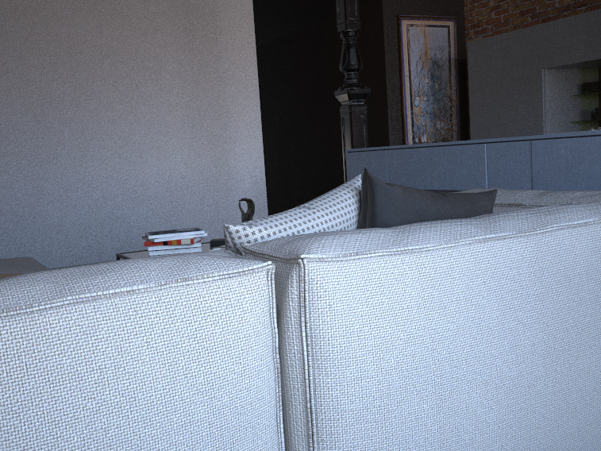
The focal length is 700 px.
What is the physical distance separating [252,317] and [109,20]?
554 centimetres

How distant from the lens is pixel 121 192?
6279 mm

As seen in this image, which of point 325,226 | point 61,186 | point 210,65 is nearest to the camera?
point 325,226

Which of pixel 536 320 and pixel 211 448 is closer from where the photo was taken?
pixel 211 448

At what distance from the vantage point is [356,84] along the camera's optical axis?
5108 mm

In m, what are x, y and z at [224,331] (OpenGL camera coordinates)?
(-0.13, -0.18, -1.18)

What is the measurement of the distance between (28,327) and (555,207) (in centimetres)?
123

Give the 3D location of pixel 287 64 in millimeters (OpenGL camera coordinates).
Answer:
(-182, 2149, -9477)

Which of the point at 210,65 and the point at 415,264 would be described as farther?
the point at 210,65

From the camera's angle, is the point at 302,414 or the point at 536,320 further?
the point at 536,320

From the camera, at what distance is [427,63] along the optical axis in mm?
7744

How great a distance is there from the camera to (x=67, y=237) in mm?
6075

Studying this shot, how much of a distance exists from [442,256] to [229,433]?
55 cm

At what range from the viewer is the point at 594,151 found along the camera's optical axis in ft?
10.2

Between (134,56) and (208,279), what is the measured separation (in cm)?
549

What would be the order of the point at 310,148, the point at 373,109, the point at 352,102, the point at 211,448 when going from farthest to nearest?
1. the point at 310,148
2. the point at 373,109
3. the point at 352,102
4. the point at 211,448

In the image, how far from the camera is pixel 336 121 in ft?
28.0

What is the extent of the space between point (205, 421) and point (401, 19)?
22.9 ft

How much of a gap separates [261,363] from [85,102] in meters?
5.35

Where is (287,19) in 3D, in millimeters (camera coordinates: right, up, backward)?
(-161, 2433, -8387)

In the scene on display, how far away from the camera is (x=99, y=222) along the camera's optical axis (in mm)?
6203

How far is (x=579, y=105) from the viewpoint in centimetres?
647

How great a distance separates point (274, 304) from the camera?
1.25m
